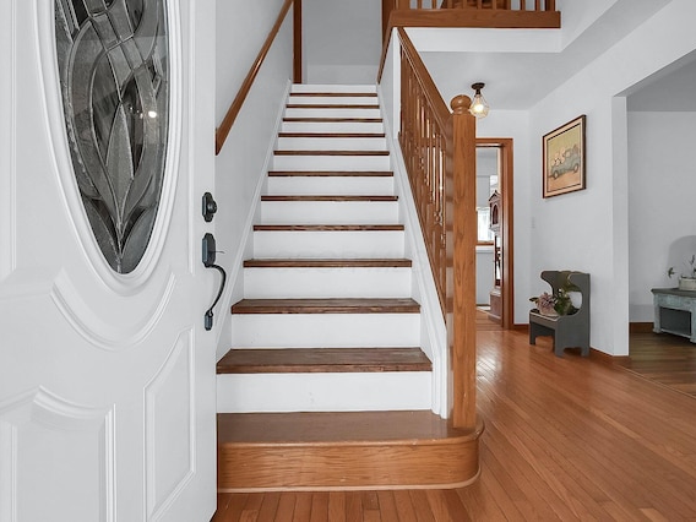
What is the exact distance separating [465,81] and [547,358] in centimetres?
252

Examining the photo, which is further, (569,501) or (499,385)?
(499,385)

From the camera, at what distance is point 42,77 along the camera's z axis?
64 centimetres

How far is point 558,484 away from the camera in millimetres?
1574

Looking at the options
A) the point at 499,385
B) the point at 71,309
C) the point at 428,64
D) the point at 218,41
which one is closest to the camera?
the point at 71,309

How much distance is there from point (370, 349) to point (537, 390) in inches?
51.6

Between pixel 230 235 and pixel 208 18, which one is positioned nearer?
pixel 208 18

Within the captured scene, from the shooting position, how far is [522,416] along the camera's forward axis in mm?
2218

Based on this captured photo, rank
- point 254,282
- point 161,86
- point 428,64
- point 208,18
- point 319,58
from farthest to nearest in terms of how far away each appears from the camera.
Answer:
point 319,58 > point 428,64 > point 254,282 > point 208,18 > point 161,86

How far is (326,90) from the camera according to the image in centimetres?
429

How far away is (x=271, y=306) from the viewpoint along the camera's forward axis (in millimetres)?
1993

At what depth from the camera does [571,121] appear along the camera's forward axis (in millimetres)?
3809

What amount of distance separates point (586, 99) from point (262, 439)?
3.74m

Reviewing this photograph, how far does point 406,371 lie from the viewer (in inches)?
68.4

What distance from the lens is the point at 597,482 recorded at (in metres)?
1.59

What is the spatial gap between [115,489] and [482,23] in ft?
11.9

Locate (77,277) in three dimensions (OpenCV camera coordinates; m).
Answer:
(-0.46, 0.03, 0.73)

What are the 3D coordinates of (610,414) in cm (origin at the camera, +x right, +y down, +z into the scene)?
(138, 81, 225)

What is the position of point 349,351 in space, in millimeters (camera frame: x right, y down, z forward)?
(8, 405, 1933)

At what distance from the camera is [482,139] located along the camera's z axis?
15.3 ft

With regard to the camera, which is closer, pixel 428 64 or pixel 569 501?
pixel 569 501

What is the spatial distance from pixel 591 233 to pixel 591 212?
17 centimetres

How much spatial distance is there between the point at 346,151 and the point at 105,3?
2434 mm
